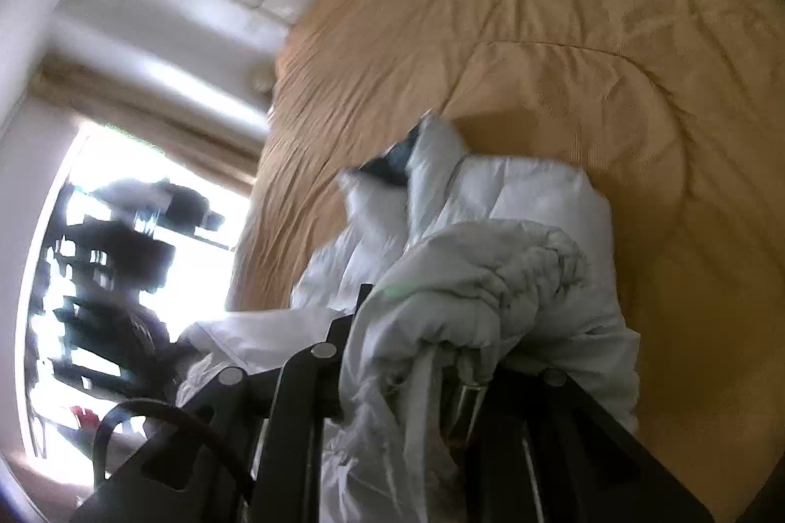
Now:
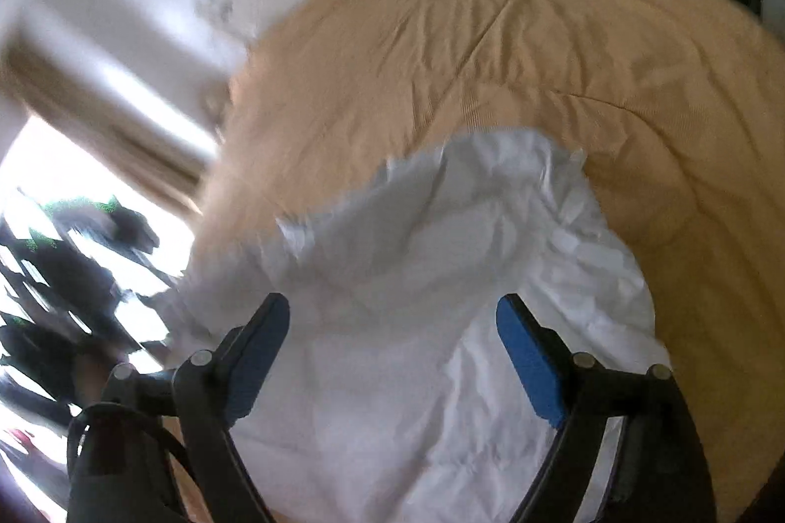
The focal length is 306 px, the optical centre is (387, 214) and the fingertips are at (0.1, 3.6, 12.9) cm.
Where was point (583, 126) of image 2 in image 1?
[582, 72]
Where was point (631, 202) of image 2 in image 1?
[621, 134]
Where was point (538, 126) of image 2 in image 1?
[544, 75]
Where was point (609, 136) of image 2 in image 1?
[602, 79]
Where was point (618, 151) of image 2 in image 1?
[610, 90]
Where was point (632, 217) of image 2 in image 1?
[621, 150]
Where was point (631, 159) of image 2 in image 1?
[621, 96]
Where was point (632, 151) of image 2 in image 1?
[622, 90]
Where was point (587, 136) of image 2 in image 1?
[584, 80]
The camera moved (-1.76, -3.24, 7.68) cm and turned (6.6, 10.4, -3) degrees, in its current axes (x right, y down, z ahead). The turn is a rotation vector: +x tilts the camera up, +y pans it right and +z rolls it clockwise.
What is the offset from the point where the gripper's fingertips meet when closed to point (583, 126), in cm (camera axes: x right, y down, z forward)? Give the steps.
Same point in image 1: (582, 72)
Lens distortion: too large to triangulate
Depth by eye ≈ 25.6 cm
Right of the camera ≈ 20.2 cm
Down from the camera ≈ -9.0 cm
From the fingertips = (right, down, depth) - fingertips = (20.2, -9.0, 25.6) - (0.1, 3.6, 12.9) = (20.1, -12.6, 12.7) cm
Is that point where the fingertips would close? no
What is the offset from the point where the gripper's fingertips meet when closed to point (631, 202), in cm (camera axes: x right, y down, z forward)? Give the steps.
Same point in image 1: (621, 134)
Lens distortion: noticeable, but triangulation still works here
Without the rotation = (621, 134) rotated by (-6.6, -10.4, 3) degrees = (542, 187)
Disparity in x = 542 - 631 = -89 px
Pixels from centre = 542 - 387 = 155 px
Depth = (focal length × move right - pixels from centre × move ahead) / disparity = (306 × (-1.76) - 155 × 7.68) / (-89) = (-538.56 - 1190.4) / (-89) = -1728.96 / (-89) = 19.4 cm
Right of the camera ≈ 20.5 cm
Down from the camera ≈ -1.1 cm
From the fingertips = (right, down, depth) - fingertips = (20.5, -1.1, 19.4) - (0.1, 3.6, 12.9) = (20.4, -4.7, 6.5) cm
Is that point where the fingertips would close? no
